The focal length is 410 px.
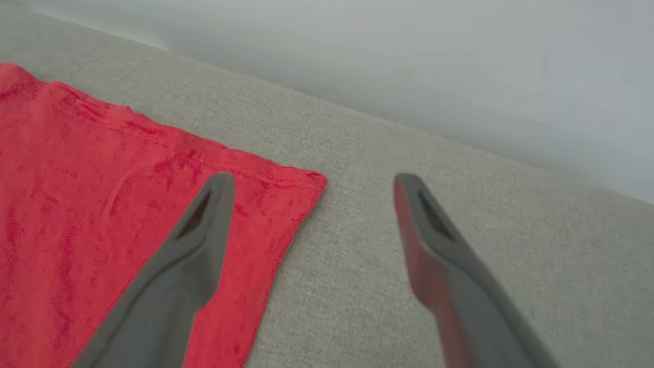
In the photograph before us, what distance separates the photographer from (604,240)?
32.7 centimetres

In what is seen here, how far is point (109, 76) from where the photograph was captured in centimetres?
36.5

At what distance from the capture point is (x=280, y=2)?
478mm

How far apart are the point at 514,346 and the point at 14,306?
0.973ft

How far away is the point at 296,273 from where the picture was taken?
277 millimetres

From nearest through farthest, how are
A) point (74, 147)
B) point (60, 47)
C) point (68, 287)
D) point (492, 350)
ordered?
point (492, 350) → point (68, 287) → point (74, 147) → point (60, 47)

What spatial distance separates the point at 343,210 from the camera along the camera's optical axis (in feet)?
1.01

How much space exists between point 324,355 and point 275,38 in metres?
0.41

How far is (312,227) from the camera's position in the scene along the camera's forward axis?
0.30 metres

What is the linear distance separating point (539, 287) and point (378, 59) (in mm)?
323

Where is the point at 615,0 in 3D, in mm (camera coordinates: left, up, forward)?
(-265, 168, 365)

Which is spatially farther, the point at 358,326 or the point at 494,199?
the point at 494,199

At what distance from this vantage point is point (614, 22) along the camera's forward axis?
381mm

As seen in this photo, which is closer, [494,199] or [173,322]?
[173,322]

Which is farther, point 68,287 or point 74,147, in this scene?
point 74,147

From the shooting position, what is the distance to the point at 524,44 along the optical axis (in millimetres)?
429

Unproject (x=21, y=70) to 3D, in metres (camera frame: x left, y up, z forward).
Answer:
(0.287, 0.106, 0.356)

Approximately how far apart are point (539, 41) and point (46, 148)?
1.561 ft

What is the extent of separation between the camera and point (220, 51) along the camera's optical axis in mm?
579

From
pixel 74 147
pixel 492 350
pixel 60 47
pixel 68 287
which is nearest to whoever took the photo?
pixel 492 350

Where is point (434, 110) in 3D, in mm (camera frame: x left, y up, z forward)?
(-144, 99, 548)

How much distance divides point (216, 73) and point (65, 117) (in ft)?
0.45

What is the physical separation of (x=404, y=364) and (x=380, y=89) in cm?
37.7
